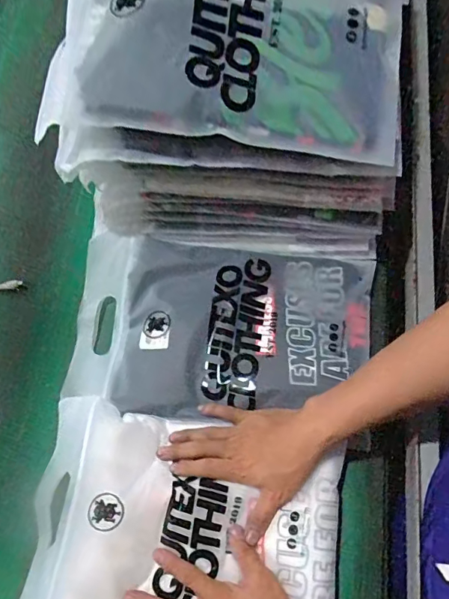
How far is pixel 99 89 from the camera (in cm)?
48.1

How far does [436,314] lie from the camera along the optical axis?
41.3cm

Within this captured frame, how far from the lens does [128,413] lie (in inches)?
20.38

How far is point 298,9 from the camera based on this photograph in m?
0.496

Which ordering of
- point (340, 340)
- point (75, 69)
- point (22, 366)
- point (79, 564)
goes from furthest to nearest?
point (22, 366) → point (340, 340) → point (75, 69) → point (79, 564)

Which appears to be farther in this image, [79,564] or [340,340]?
[340,340]

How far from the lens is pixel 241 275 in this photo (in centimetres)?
58.8

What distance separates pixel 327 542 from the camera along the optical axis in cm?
43.7

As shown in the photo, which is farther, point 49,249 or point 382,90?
point 49,249

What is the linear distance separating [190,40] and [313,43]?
11.5 cm

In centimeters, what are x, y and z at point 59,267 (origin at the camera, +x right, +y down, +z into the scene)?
(-21.6, -3.4, 65.5)

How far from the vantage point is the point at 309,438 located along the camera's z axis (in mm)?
451

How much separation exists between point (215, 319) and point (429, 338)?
0.255 meters

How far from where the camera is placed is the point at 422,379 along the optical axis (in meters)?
0.403

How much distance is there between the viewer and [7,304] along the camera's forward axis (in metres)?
0.642

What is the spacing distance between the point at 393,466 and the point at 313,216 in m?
0.304

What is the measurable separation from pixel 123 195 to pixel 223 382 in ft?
0.816

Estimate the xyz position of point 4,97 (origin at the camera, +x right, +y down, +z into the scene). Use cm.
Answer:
(-33.0, -29.2, 80.9)

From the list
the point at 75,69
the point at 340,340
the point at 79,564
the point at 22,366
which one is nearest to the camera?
the point at 79,564

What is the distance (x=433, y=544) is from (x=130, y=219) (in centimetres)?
50.6

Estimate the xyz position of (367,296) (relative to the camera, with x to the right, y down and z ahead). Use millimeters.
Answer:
(181, 1, 591)

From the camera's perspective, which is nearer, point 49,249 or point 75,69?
point 75,69

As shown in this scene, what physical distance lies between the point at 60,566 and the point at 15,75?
0.744 metres
